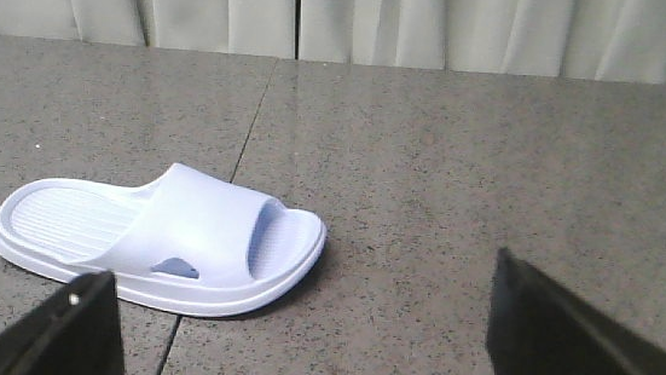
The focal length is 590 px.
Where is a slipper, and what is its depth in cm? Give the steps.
Position in the image: (193, 243)
Edge pixels: (139, 302), (178, 165)
Apparent size = √((178 − 139)² + (302 − 165)²) = 142 px
True size ≈ 10.1 cm
Depth = focal length × true size ÷ apparent size = 590 × 10.1 ÷ 142 = 42.0 cm
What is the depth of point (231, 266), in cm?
39.2
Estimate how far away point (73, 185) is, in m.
0.471
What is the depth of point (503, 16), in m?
0.727
